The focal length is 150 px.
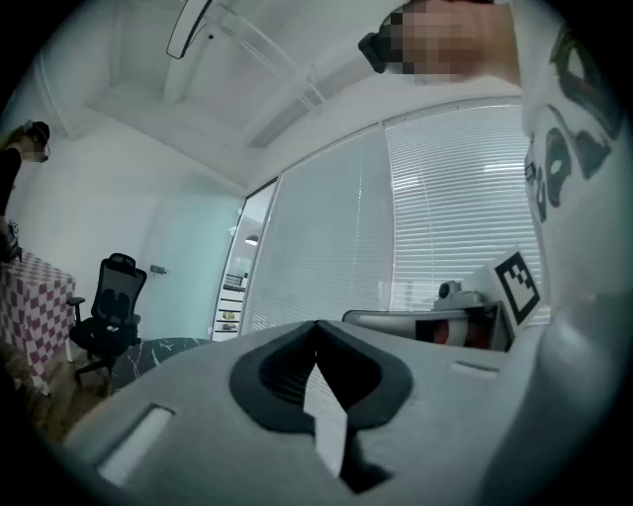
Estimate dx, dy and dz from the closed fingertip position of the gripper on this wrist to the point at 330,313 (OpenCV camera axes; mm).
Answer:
(74, 275, 602)

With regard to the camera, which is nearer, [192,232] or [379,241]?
[379,241]

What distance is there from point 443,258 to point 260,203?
7.589 ft

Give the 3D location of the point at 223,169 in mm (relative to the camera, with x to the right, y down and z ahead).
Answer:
(-1398, -1209, 1942)

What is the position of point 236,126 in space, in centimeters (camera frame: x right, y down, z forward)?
(-135.1, -214.0, 201.6)

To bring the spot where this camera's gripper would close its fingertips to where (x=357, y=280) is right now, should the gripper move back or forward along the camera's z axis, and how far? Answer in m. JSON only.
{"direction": "forward", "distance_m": 0.577}

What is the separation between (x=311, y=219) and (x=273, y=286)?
551mm

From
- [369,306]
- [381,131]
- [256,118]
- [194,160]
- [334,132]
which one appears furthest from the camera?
[256,118]

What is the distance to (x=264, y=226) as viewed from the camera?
1417 mm

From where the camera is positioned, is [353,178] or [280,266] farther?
[280,266]

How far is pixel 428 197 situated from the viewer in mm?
564

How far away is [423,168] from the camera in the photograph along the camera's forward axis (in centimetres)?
60.4

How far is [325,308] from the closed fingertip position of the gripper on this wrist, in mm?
684

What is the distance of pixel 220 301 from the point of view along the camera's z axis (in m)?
1.863

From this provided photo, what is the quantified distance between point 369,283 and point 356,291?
0.072 meters

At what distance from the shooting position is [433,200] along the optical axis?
0.546 meters

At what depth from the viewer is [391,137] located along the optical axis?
2.548 feet

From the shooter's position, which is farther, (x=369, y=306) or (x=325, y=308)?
(x=325, y=308)

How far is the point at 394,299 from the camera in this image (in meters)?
0.554

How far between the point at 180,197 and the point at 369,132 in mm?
2215

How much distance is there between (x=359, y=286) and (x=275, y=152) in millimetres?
2217

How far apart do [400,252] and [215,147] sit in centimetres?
276.3

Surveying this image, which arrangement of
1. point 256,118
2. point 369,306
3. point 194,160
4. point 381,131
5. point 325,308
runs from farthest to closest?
point 256,118 > point 194,160 > point 381,131 > point 325,308 > point 369,306

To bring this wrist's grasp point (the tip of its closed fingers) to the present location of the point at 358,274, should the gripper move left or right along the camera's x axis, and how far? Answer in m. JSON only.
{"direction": "right", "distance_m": 0.202}

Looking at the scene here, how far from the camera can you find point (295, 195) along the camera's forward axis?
124.7 centimetres

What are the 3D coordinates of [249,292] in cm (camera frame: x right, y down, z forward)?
(-57.5, 39.2, 124.9)

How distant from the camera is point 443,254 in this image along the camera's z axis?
47.7cm
